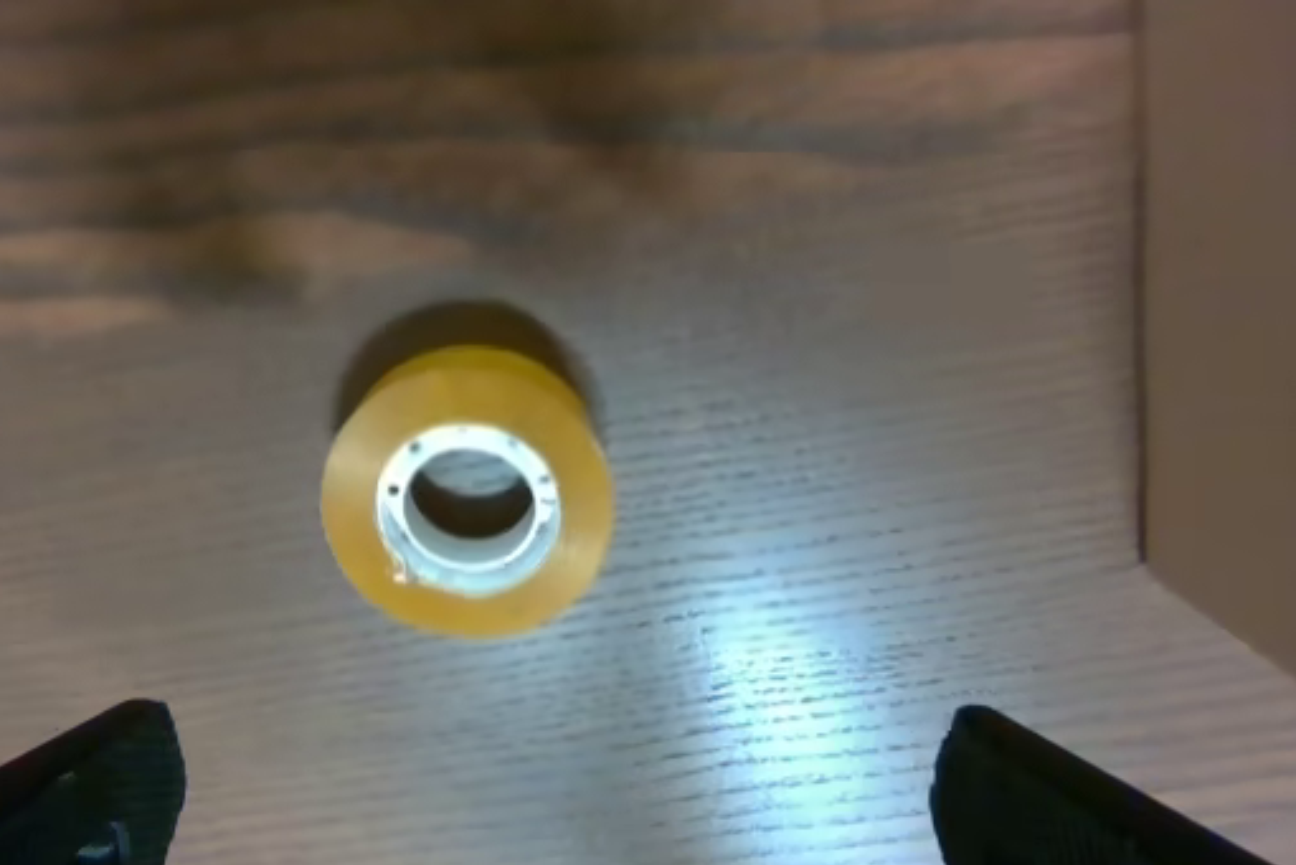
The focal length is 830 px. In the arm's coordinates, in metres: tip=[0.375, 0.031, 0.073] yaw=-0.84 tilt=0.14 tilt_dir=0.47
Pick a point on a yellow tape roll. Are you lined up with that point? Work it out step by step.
Yellow tape roll: at (465, 498)
Spot straight below the gripper: (533, 525)
Gap right in the picture ≈ -0.014 m
Gap up in the picture ≈ -0.001 m
Picture right, in the arm's axes = (cos(yaw), sin(yaw)) = (cos(-0.84), sin(-0.84)) = (0.667, -0.745)
Picture up, in the arm's axes = (-sin(yaw), cos(yaw)) = (0.745, 0.667)
Move = gap right · picture right + gap up · picture up = -0.014 · (0.667, -0.745) + (-0.001) · (0.745, 0.667) = (-0.010, 0.010) m
New position = tip + move = (0.375, 0.031) + (-0.010, 0.010) = (0.365, 0.041) m
Length of the move = √((-0.010)² + 0.010²) = 0.014 m
Lined up (within 0.02 m)? 0.014 < 0.02, so yes
